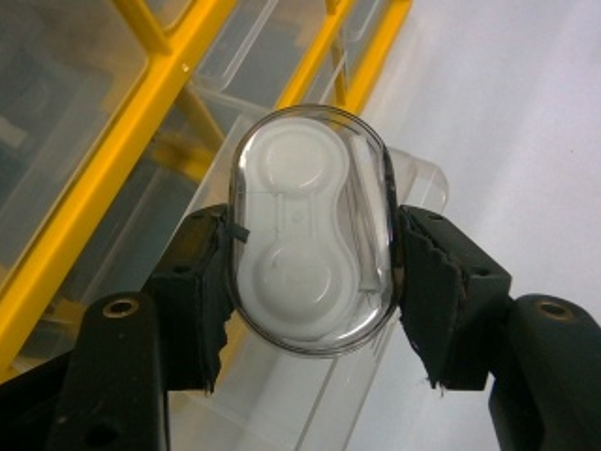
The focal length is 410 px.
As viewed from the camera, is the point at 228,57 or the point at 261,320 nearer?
the point at 261,320

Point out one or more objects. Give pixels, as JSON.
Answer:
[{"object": "pulled-out clear drawer", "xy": [318, 395]}]

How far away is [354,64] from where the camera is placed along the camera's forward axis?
333 mm

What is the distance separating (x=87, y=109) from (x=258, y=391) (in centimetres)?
23.7

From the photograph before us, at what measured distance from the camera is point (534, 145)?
336 millimetres

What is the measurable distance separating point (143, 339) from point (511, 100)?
374 millimetres

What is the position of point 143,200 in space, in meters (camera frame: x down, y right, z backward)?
(-0.015, -0.091, -0.230)

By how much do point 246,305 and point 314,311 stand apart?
13 millimetres

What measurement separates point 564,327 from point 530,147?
0.32 metres

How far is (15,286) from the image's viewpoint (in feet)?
0.40

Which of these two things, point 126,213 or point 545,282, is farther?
point 545,282

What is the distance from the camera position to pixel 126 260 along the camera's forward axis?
220 mm

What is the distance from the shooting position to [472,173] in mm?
335

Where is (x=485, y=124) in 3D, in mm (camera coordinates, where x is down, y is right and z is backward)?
(-84, 153, -348)

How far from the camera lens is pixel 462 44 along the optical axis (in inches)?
14.90

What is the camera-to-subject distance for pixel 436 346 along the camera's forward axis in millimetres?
79

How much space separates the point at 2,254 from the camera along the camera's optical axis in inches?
4.96

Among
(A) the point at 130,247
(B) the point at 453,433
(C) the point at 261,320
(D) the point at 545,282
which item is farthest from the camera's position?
(D) the point at 545,282
